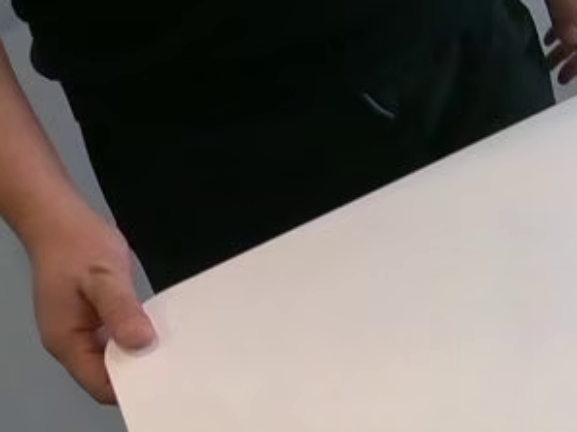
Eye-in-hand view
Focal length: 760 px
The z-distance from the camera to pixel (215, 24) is 53 cm.
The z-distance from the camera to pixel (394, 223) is 43 cm.
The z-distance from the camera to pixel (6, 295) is 124 cm.
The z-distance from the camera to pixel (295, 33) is 54 cm.
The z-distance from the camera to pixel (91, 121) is 60 cm.
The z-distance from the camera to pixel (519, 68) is 65 cm.
